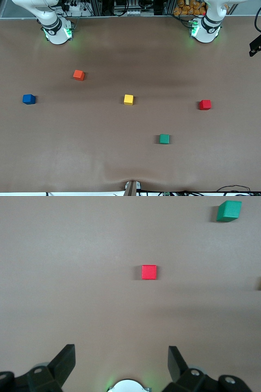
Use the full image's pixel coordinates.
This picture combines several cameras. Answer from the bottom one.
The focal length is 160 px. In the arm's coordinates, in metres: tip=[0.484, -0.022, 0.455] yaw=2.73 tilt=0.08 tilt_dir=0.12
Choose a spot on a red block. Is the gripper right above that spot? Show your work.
Red block: pixel (148, 272)
Where the gripper would land: (137, 296)
Gap right in the image: about 0.045 m
Gap up in the image: about 0.093 m
Image right, in the arm's axes = (cos(yaw), sin(yaw)) = (cos(2.73), sin(2.73)) = (-0.916, 0.400)
Image up, in the arm's axes = (-sin(yaw), cos(yaw)) = (-0.400, -0.916)
Move = gap right * image right + gap up * image up = 0.045 * (-0.916, 0.400) + 0.093 * (-0.400, -0.916) = (-0.078, -0.067) m
Goal = tip + move = (0.484, -0.022) + (-0.078, -0.067) = (0.406, -0.089) m
Distance to move = sqrt((-0.078)^2 + (-0.067)^2) = 0.103 m
Lined up (within 0.02 m)? 0.103 >= 0.02, so no
